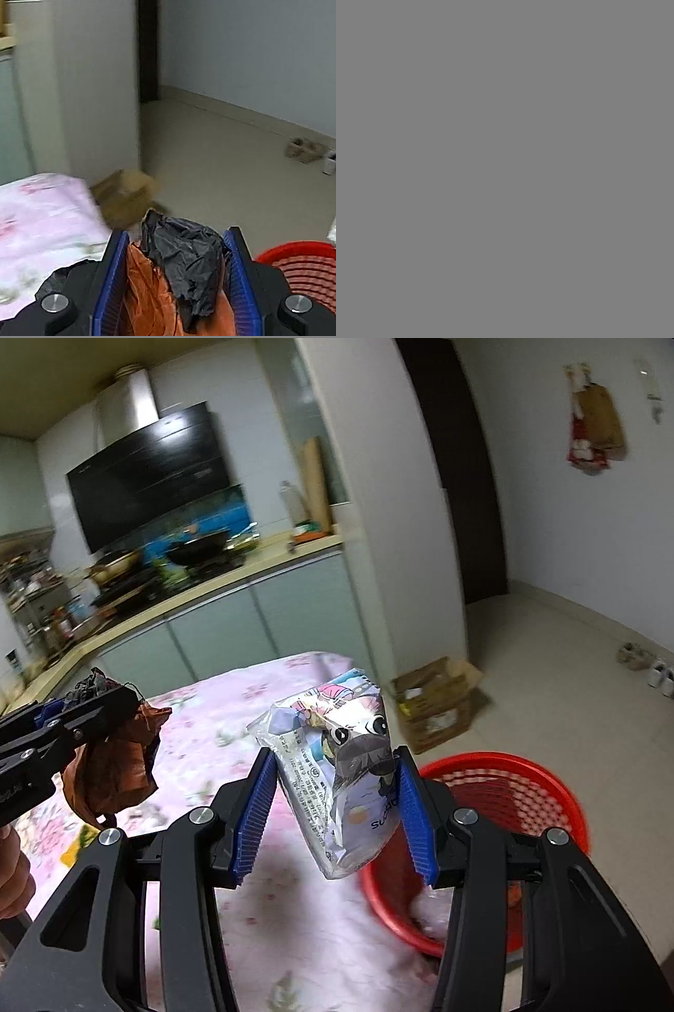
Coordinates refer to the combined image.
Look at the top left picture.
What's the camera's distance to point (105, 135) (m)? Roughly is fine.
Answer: 1.2
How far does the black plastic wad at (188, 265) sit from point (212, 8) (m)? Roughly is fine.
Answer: 2.2
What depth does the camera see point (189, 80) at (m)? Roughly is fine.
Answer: 2.4
